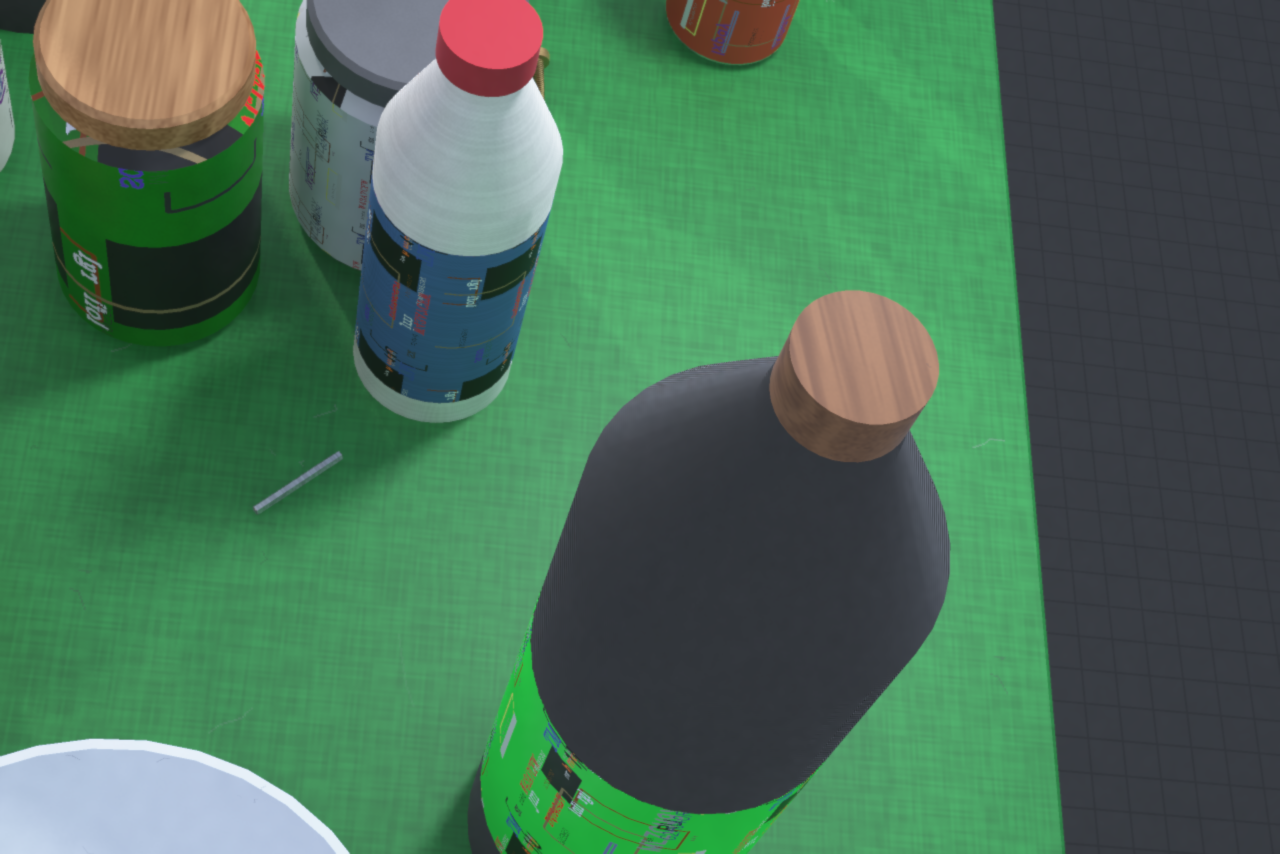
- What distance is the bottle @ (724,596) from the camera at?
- 40.2 cm
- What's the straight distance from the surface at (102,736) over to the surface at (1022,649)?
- 32.5 cm
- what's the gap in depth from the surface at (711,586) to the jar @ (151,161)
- 18.9 cm
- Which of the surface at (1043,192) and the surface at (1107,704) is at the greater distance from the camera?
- the surface at (1043,192)
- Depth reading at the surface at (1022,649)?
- 69.8 cm
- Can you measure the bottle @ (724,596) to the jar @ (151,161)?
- 28.0 cm
